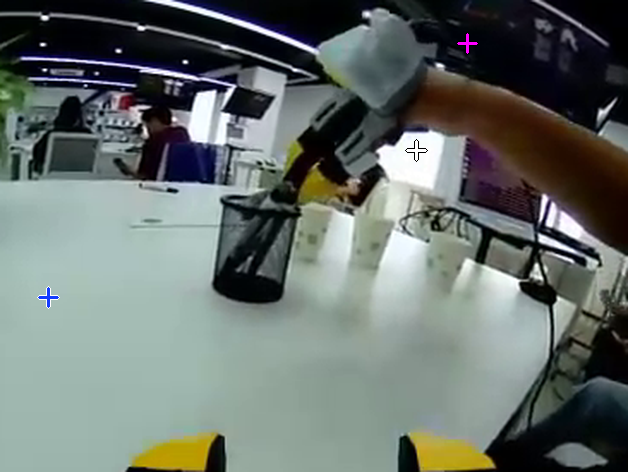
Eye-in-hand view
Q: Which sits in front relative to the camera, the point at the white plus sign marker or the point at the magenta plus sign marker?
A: The point at the magenta plus sign marker.
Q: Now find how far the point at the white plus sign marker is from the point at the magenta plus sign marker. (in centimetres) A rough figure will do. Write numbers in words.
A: Four hundred thirty-four centimetres.
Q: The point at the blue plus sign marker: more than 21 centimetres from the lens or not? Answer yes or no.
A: Yes.
